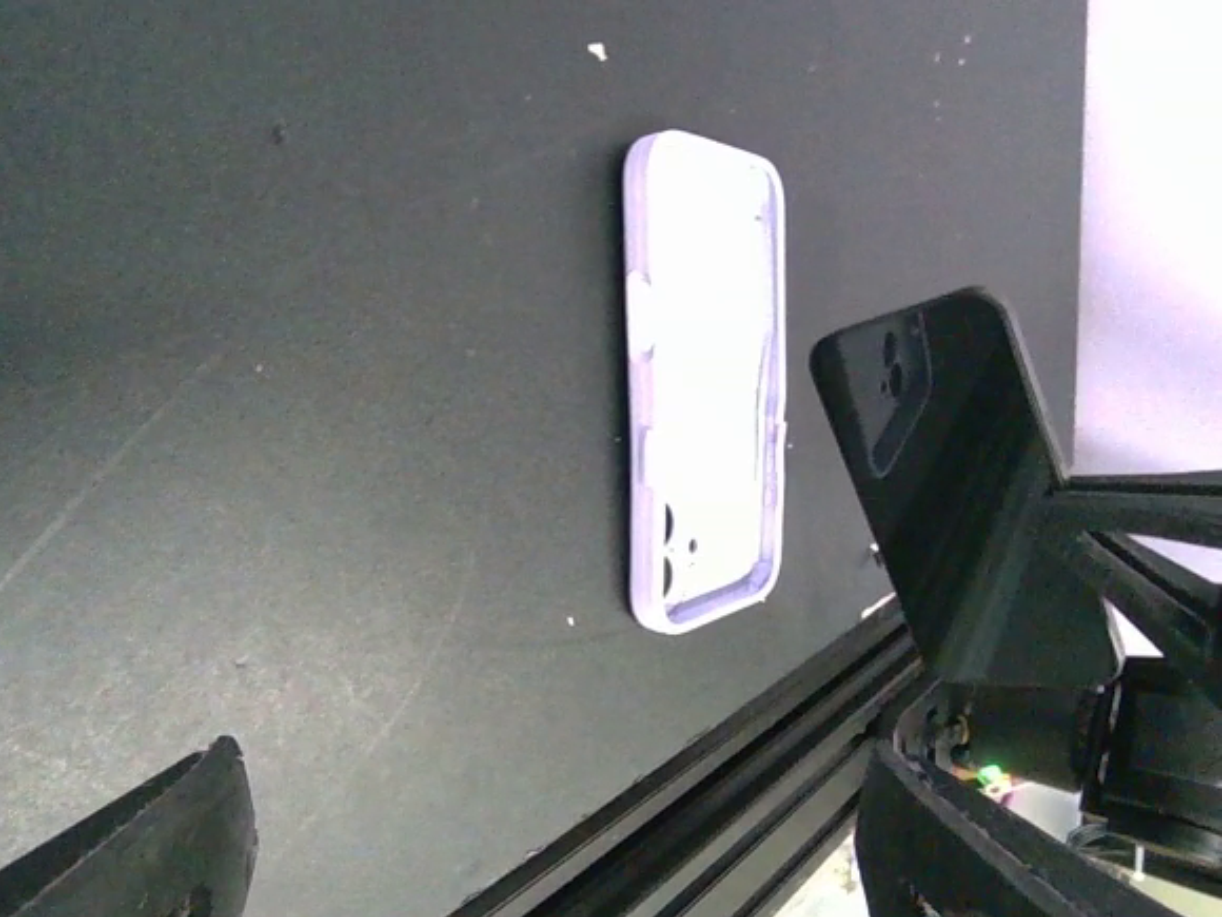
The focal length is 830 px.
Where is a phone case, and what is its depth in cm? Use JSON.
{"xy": [708, 380], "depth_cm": 27.5}
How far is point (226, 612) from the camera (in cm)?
17.1
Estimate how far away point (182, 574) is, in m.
0.163
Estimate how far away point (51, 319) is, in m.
0.144
